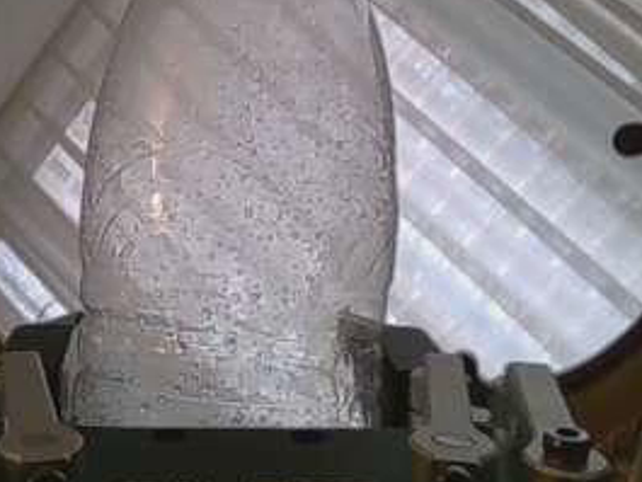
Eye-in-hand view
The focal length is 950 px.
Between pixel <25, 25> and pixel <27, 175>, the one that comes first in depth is pixel <25, 25>.
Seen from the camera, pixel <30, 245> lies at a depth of 297 cm.
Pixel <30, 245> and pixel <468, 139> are 141 cm apart.
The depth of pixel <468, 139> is 253 cm.
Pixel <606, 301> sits 249 cm from the camera.
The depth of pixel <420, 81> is 255 cm.
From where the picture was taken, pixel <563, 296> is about 252 cm away.
